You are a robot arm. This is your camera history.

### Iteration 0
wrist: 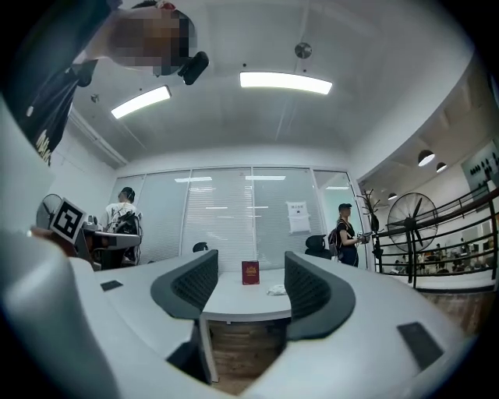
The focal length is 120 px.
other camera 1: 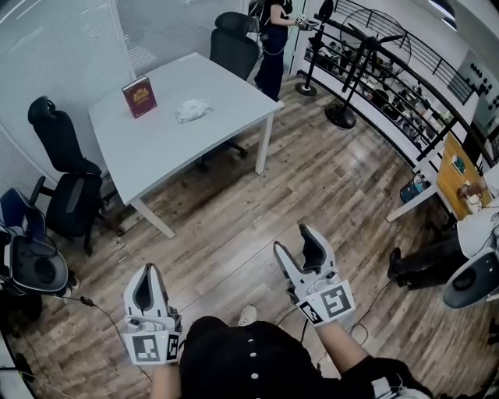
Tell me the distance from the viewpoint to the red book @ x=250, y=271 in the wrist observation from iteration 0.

1.01 metres


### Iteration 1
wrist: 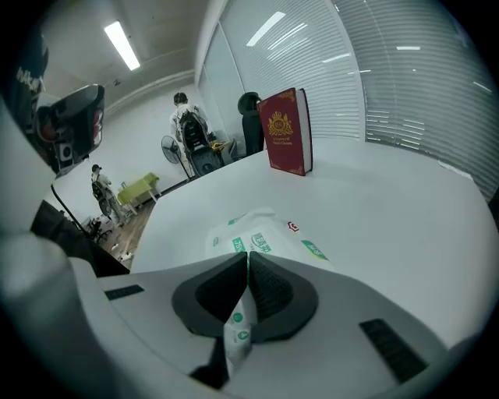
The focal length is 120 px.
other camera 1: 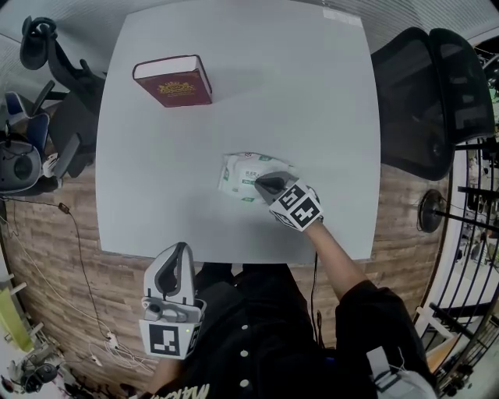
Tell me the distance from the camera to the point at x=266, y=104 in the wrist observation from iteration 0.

2.03 metres

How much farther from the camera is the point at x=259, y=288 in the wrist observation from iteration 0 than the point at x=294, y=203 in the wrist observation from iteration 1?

0.60 metres

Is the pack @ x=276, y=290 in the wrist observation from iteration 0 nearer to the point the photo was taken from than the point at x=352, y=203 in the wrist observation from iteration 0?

yes

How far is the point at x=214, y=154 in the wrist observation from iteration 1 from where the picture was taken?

1.54 metres

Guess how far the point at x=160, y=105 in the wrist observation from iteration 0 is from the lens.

1.83 metres

